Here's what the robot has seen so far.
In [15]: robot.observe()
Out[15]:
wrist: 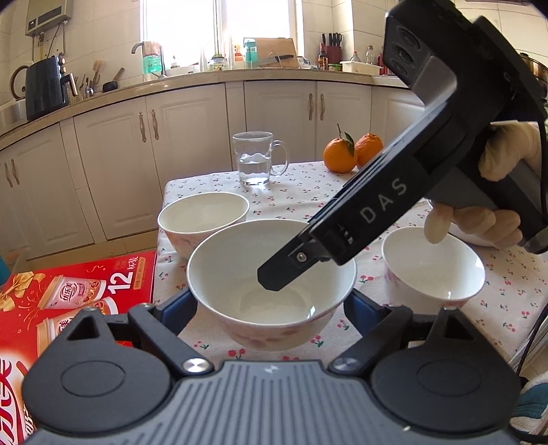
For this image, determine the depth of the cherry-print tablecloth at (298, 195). Approximately 0.45 meters
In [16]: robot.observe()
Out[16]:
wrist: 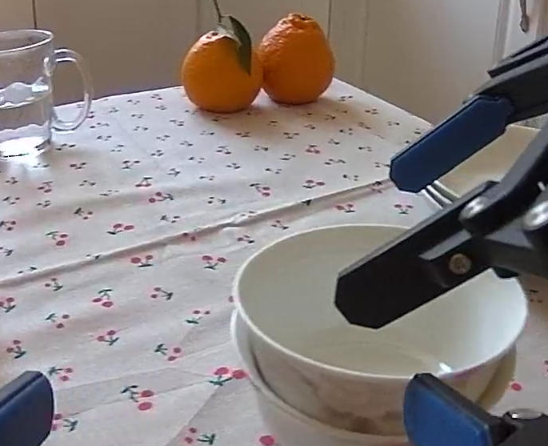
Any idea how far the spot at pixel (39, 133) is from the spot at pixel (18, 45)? Approximately 0.09 meters
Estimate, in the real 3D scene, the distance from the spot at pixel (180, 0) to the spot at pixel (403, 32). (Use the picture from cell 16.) Approximately 0.51 meters
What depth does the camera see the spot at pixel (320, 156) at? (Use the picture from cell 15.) Approximately 1.37 meters
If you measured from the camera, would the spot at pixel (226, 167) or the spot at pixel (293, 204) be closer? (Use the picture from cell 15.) The spot at pixel (293, 204)
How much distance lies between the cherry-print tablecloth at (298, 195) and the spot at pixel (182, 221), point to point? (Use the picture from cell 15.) Approximately 0.22 meters
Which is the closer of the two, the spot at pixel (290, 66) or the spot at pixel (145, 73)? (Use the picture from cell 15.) The spot at pixel (145, 73)
